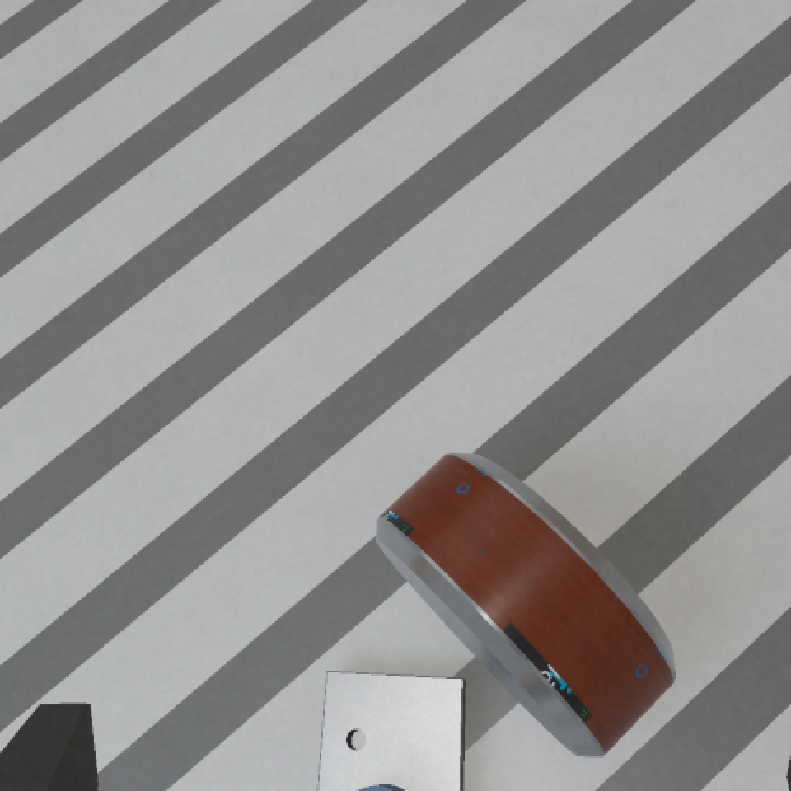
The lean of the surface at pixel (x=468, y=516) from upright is 65 deg.
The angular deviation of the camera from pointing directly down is 23 deg.
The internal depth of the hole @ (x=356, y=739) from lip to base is 0.9 centimetres.
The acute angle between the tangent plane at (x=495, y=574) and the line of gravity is 86 deg.
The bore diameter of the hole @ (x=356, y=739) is 0.6 centimetres.
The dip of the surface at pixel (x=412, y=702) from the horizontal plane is 0 deg.
